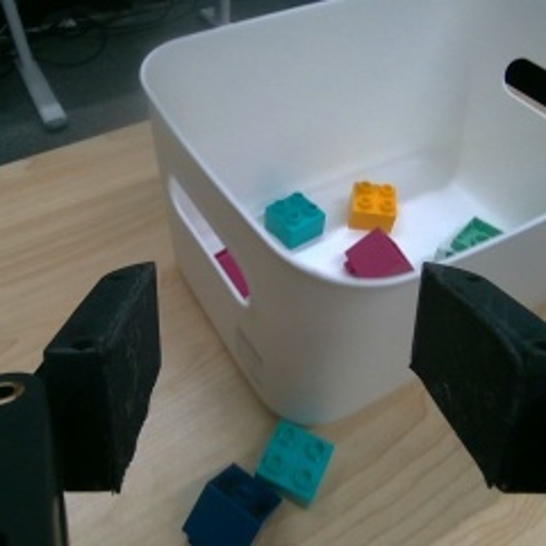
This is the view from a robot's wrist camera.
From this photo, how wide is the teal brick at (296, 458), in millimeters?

33

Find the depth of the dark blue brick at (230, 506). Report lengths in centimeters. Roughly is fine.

23

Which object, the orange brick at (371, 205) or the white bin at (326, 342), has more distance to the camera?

orange brick

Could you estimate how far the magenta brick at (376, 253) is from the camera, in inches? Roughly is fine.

13

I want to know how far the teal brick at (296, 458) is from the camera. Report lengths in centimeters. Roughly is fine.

25

